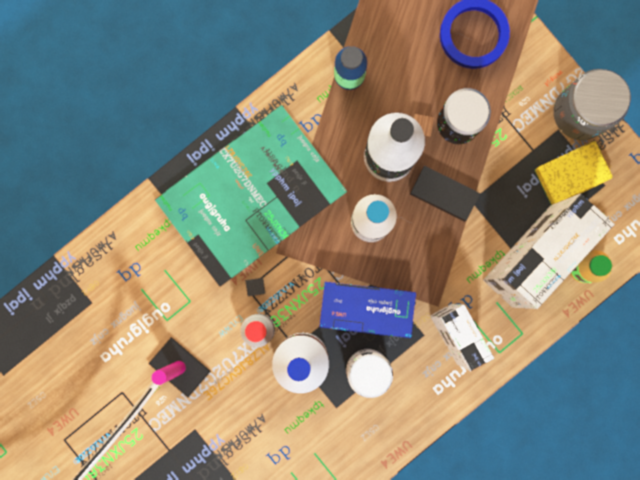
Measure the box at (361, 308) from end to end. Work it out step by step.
Real span ≈ 13.3 cm
Opposite edges: (322, 304), (413, 315)
Apparent span = √((413 − 322)² + (315 − 304)²) = 92 px
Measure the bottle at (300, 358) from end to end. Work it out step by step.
Real span ≈ 7.9 cm
Opposite edges: (300, 333), (300, 392)
Apparent span = 392 − 333 = 59 px
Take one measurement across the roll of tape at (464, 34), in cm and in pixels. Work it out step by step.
Real span ≈ 10.3 cm
Opposite edges: (440, 34), (509, 34)
Apparent span = 509 − 440 = 69 px
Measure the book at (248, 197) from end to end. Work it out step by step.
Real span ≈ 23.7 cm
Opposite edges: (187, 243), (314, 148)
Apparent span = √((314 − 187)² + (243 − 148)²) = 159 px
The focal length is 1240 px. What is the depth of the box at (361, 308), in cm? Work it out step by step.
Distance from the camera = focal length × real span / apparent span = 1240 × 13.3 / 92 = 179.3 cm
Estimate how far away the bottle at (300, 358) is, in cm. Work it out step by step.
Distance from the camera = focal length × real span / apparent span = 1240 × 7.9 / 59 = 166.0 cm
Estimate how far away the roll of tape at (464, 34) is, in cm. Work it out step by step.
Distance from the camera = focal length × real span / apparent span = 1240 × 10.3 / 69 = 185.1 cm
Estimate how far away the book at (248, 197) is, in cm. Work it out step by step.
Distance from the camera = focal length × real span / apparent span = 1240 × 23.7 / 159 = 184.8 cm
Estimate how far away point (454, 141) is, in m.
1.845
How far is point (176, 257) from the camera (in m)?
1.869
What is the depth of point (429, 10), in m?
1.885
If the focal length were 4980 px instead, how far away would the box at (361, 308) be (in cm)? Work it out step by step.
Distance from the camera = focal length × real span / apparent span = 4980 × 13.3 / 92 = 719.9 cm
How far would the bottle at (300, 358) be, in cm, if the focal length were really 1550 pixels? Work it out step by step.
Distance from the camera = focal length × real span / apparent span = 1550 × 7.9 / 59 = 207.5 cm
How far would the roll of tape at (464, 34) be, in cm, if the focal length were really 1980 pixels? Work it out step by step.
Distance from the camera = focal length × real span / apparent span = 1980 × 10.3 / 69 = 295.6 cm
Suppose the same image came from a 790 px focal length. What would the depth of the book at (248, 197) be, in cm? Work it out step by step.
Distance from the camera = focal length × real span / apparent span = 790 × 23.7 / 159 = 117.8 cm
